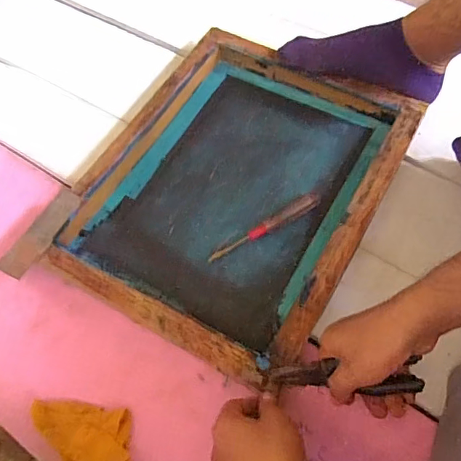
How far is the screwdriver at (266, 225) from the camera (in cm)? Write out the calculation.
Edges: (207, 261), (319, 194)
True span across the line of sight ≈ 16.9 cm
Span in the image = √((319 - 207)² + (261 - 194)²) = 131 px
Focal length ≈ 470 px
Depth = focal length × true span / span in the image = 470 × 16.9 / 131 = 60.6 cm
